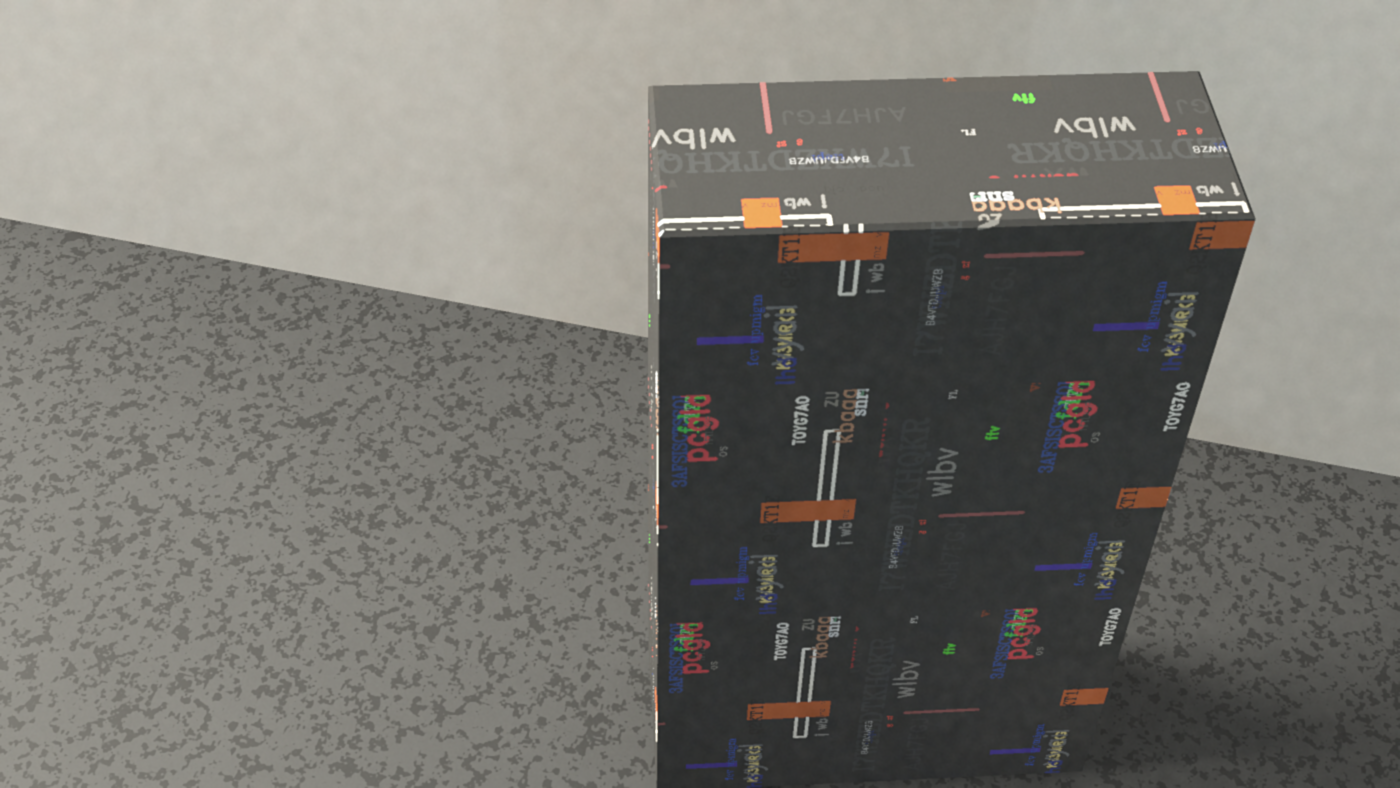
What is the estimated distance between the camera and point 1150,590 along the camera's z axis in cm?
46.0

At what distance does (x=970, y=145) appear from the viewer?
1.026ft

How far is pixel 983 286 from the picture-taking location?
31.1 centimetres

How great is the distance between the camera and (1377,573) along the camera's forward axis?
18.30 inches

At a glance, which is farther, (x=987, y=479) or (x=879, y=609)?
(x=879, y=609)

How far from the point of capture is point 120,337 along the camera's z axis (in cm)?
50.9

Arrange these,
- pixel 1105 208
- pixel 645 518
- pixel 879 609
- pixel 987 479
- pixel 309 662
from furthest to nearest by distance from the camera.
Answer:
pixel 645 518, pixel 309 662, pixel 879 609, pixel 987 479, pixel 1105 208

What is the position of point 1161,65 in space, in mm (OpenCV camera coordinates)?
(99, -70, 413)

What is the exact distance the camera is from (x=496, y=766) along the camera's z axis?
0.42 m

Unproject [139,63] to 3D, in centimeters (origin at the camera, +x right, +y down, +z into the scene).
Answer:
(-14.0, -8.3, 48.3)

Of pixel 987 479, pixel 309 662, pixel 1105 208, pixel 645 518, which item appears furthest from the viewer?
pixel 645 518

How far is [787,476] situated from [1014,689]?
88mm

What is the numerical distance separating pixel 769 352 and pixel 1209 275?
0.07 meters

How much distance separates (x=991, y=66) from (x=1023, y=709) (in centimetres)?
13.9

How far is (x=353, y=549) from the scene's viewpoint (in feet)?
1.52

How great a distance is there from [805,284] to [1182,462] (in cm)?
21.1

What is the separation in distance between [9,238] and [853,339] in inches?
12.10

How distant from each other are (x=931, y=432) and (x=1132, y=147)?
0.06 metres

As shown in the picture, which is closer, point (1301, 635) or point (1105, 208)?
point (1105, 208)

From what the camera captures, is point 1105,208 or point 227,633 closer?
point 1105,208

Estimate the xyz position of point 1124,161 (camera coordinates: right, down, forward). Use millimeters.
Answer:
(68, -37, 311)

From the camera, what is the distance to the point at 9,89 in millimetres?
501

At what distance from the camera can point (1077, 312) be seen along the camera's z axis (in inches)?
12.46
